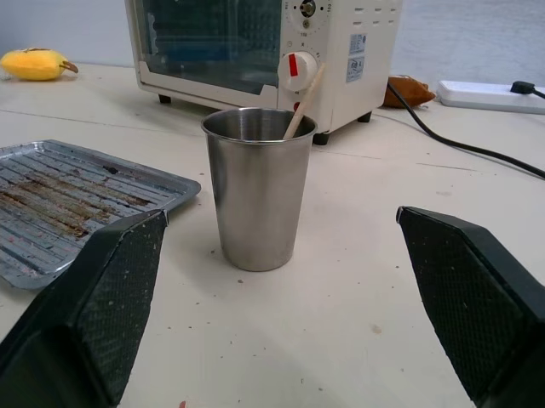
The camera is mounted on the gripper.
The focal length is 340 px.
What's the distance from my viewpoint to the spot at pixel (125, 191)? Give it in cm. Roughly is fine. About 28 cm.
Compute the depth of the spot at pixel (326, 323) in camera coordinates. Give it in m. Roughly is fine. About 0.17 m.
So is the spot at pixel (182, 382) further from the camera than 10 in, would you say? No.
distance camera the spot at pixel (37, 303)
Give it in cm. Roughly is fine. About 6 cm.
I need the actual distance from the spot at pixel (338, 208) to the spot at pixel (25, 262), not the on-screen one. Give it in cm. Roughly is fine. About 22 cm.
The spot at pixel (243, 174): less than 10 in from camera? Yes.
